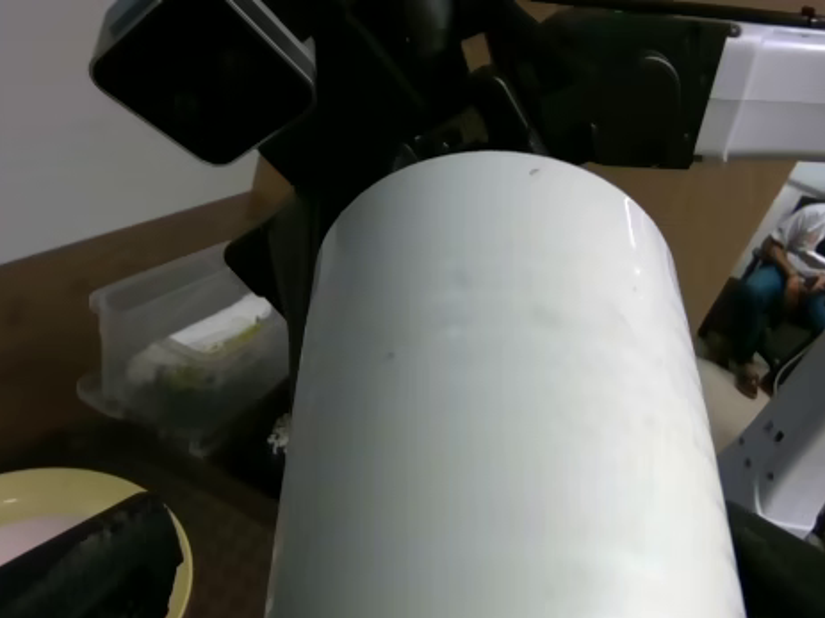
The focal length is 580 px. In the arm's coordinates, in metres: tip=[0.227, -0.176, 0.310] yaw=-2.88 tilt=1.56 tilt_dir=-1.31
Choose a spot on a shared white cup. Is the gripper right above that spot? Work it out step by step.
Shared white cup: at (483, 410)
Going straight down, the gripper lands: below the image
Error right in the image ≈ -0.004 m
Error up in the image ≈ -0.011 m, after correcting for the viewing angle (in raw pixels, the point is above the landing spot)
Image right, in the arm's axes = (cos(yaw), sin(yaw)) = (cos(-2.88), sin(-2.88)) = (-0.966, -0.259)
Image up, in the arm's axes = (-sin(yaw), cos(yaw)) = (0.259, -0.966)
Move = error right · image right + error up · image up = -0.004 · (-0.966, -0.259) + (-0.011) · (0.259, -0.966) = (0.001, 0.012) m
New position = tip + move = (0.227, -0.176) + (0.001, 0.012) = (0.228, -0.164) m
Length of the move = √(0.001² + 0.012²) = 0.012 m
Lined up (within 0.02 m)? 0.012 < 0.02, so yes
